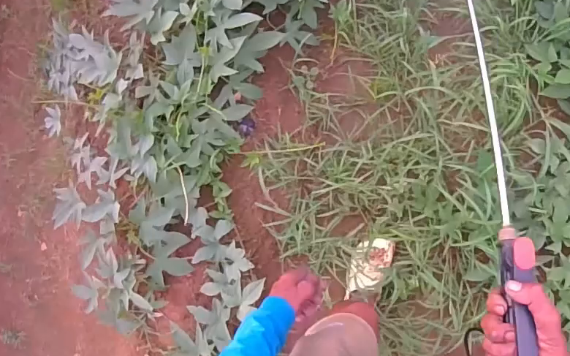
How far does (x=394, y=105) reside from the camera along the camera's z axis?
1171 mm

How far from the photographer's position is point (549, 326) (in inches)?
13.77

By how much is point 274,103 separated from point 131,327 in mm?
780

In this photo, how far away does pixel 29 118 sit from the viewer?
4.939ft

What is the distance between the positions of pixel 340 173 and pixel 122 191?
2.264 feet

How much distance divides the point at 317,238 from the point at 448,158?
0.405 meters

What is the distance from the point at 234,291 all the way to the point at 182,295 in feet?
0.731

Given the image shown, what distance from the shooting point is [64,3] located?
1.499 metres

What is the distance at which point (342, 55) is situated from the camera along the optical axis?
4.234 feet

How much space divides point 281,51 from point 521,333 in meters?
0.994

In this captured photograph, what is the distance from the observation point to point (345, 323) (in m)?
0.743

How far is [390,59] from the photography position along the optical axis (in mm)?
1219

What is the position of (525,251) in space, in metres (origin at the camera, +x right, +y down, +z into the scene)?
(0.233, 0.068, 0.388)

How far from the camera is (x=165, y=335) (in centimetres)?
123.4

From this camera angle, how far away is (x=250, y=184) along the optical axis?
126.4 centimetres

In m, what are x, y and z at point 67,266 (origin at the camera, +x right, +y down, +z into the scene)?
(-0.807, 0.283, 1.482)

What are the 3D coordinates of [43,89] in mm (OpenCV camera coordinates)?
(-915, -359, 1492)
